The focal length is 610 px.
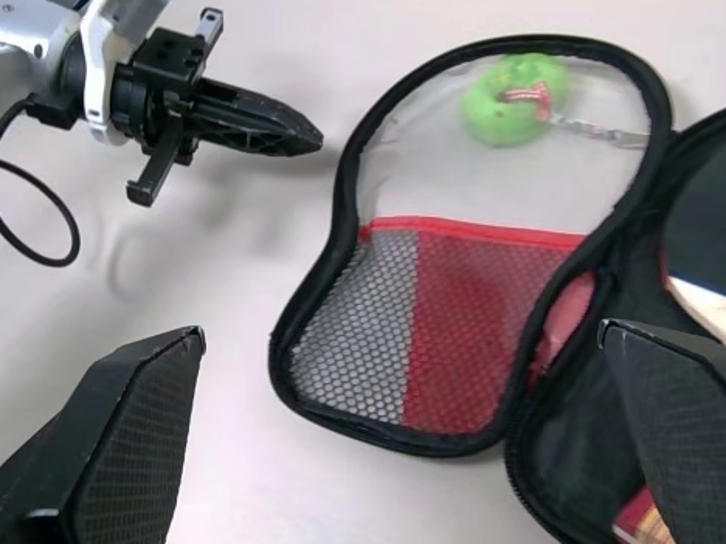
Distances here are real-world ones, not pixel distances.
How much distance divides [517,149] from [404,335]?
0.442ft

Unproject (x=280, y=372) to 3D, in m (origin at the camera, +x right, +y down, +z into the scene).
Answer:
(-0.039, 0.048, 0.289)

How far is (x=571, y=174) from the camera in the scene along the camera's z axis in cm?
32.9

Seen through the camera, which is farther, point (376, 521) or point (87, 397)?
point (376, 521)

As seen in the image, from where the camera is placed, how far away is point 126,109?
1.087ft

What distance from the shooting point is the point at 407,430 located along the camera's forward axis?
25.6 cm

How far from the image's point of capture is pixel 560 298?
0.270 m

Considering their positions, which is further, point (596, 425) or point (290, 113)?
point (290, 113)

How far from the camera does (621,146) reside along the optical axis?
0.331 metres

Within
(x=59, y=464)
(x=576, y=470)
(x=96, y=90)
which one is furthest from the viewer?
(x=96, y=90)

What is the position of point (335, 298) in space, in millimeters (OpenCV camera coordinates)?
(-14, 14, 313)

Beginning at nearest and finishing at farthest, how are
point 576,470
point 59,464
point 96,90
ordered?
point 59,464 → point 576,470 → point 96,90

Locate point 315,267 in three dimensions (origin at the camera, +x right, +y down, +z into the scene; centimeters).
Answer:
(-2.5, -0.2, 32.7)

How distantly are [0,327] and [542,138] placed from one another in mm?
347

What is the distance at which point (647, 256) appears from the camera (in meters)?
0.280

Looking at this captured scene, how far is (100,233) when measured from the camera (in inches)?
16.00

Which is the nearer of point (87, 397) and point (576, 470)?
point (87, 397)

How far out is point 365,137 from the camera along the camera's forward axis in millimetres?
386

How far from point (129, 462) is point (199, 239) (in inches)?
12.60

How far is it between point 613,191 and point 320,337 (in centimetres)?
16.5

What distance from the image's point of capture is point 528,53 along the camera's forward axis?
39.2 centimetres

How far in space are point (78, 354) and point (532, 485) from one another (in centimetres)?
25.8

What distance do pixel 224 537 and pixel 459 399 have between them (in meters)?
0.116
